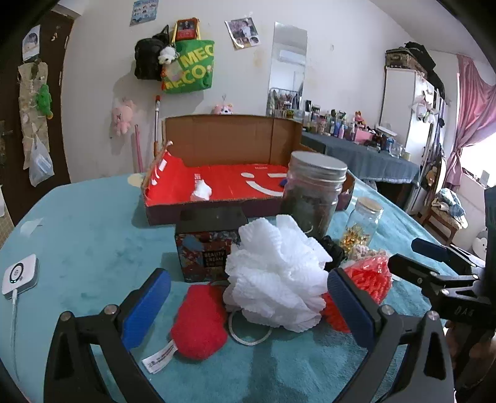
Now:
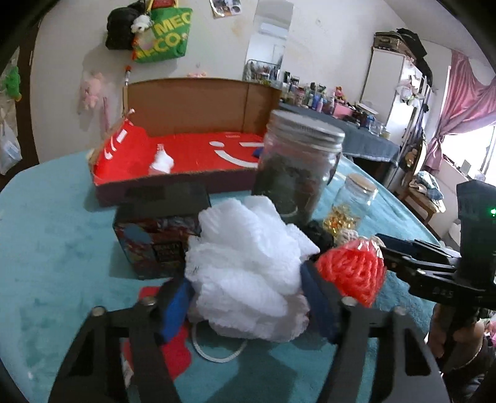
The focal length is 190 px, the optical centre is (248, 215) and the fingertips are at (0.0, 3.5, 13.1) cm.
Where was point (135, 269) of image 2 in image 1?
[184, 272]
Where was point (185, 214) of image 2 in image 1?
[231, 229]
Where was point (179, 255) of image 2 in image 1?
[222, 261]
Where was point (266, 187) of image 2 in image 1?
[288, 211]
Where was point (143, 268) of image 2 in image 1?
[192, 272]
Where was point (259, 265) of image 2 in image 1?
[280, 267]
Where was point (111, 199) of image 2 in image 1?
[159, 219]
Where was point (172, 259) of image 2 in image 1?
[216, 265]
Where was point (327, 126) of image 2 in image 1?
[332, 163]
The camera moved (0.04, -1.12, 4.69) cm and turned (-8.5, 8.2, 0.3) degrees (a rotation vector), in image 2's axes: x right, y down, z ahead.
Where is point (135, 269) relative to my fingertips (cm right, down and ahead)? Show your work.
In image 1: (184, 272)
Lens distortion: too large to triangulate
Depth ≈ 12.6 cm
Right of the camera ≈ -8.8 cm
Down from the camera ≈ 4.2 cm
Offset = (right, down, depth) - fingertips = (-8.8, 4.2, 12.6) - (0.0, 3.5, 13.1) = (-8.8, 0.7, -0.5) cm
Is that point where the fingertips would close? no
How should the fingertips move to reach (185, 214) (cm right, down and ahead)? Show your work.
In image 1: (231, 229)
Lens distortion: too large to triangulate
Depth ≈ 11.4 cm
Right of the camera = (x - centre x) × depth / focal length = (185 - 248) × 11.4 / 190 = -3.8 cm
Down from the camera = (y - centre y) × depth / focal length = (214 - 215) × 11.4 / 190 = -0.1 cm
Offset = (right, down, depth) - fingertips = (-3.8, -0.1, 11.4) - (0.0, 3.5, 13.1) = (-3.8, -3.6, -1.7) cm
Is that point where the fingertips would close? no
